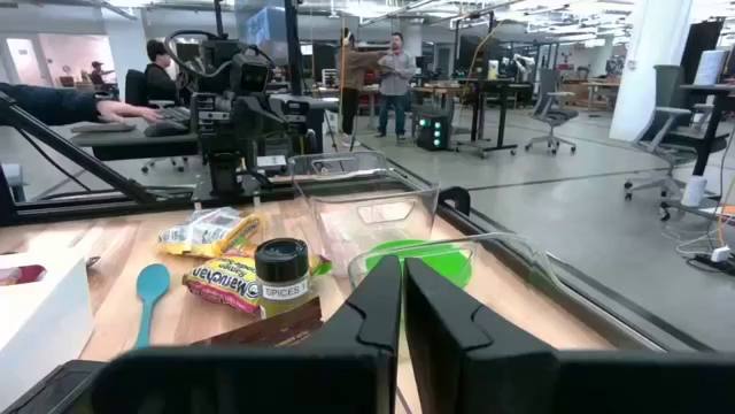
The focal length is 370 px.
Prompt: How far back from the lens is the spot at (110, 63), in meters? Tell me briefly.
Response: Roughly 4.073 m.

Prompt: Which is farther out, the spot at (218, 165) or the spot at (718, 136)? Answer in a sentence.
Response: It's the spot at (718, 136).

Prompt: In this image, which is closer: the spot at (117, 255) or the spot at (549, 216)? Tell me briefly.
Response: Going with the spot at (117, 255).

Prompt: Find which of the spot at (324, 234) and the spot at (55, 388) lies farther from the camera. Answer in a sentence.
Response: I think the spot at (324, 234).

